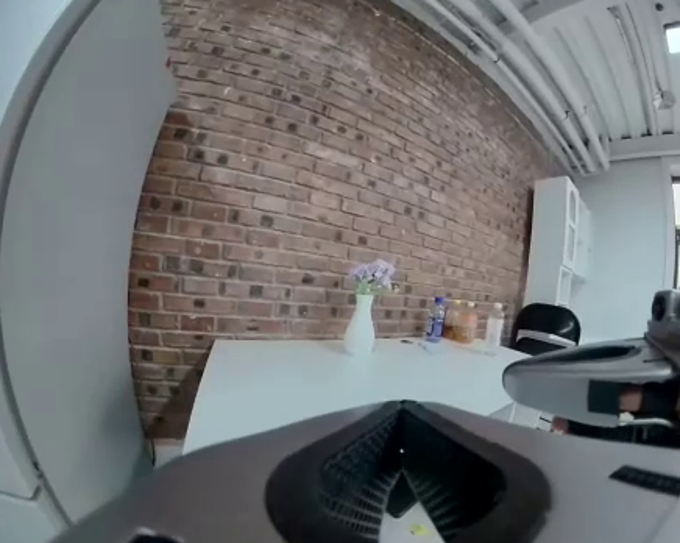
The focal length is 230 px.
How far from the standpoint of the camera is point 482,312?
1.258 metres

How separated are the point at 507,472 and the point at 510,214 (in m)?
1.753

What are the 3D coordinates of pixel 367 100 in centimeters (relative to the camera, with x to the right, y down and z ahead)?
(8.2, -73.8, 90.8)

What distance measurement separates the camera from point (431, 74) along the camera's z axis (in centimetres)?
101.8

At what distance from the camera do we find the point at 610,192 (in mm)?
1456

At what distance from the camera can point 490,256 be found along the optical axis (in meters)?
1.253

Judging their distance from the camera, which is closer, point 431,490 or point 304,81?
point 431,490

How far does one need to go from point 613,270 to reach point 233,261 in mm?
3110

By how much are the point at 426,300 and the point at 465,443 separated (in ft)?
3.588

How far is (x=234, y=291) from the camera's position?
2.584ft

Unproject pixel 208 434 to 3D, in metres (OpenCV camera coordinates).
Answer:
(-0.222, 0.247, 0.320)

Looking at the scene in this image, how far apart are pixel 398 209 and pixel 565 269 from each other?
1299mm

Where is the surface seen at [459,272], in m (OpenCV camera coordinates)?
(0.634, -0.002, 1.157)

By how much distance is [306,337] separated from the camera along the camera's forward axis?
34.63 inches

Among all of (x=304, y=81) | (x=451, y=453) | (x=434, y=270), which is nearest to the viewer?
(x=451, y=453)

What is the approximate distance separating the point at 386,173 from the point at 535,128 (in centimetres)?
180.5

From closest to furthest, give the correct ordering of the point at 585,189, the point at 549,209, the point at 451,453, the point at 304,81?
1. the point at 451,453
2. the point at 304,81
3. the point at 549,209
4. the point at 585,189

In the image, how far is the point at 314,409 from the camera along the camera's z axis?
0.431m

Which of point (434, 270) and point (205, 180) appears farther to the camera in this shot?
point (434, 270)

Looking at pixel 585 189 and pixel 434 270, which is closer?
pixel 434 270

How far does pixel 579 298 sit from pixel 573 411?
2.828m

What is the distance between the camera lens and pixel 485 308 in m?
1.266

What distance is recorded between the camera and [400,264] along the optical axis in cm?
101.4
